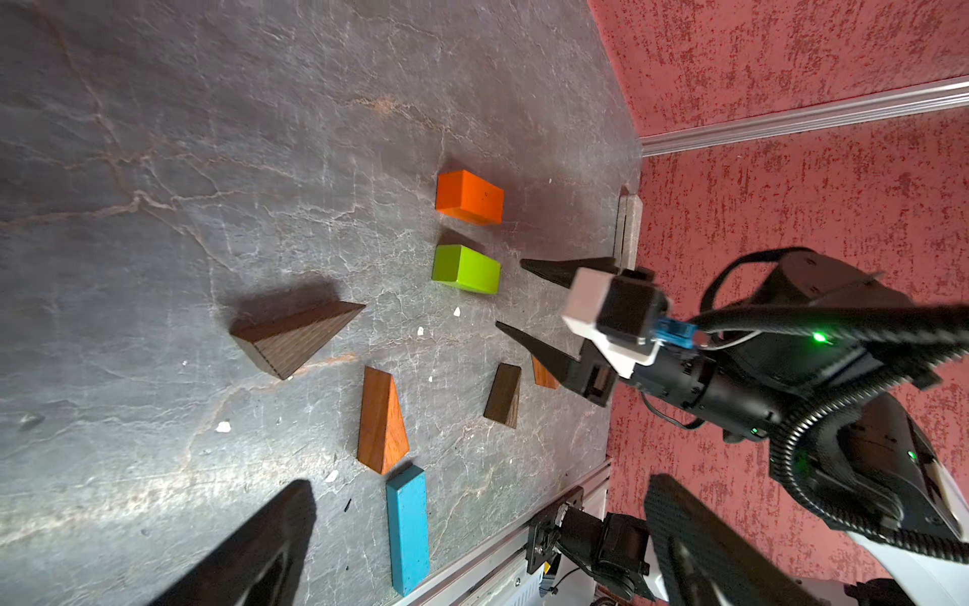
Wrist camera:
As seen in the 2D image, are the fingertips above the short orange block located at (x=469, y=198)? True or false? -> False.
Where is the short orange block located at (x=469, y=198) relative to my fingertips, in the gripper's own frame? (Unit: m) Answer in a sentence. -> It's 0.009 metres left, 0.031 metres up and 0.225 metres forward in the gripper's frame.
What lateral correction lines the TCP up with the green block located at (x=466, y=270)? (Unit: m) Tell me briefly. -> 0.012 metres left, roughly.
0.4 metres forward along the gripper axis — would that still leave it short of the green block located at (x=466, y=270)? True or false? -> false
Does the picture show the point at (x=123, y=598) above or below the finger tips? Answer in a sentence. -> In the picture, the point at (x=123, y=598) is below the finger tips.
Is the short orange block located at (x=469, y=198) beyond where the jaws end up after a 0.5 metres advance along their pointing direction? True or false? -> false
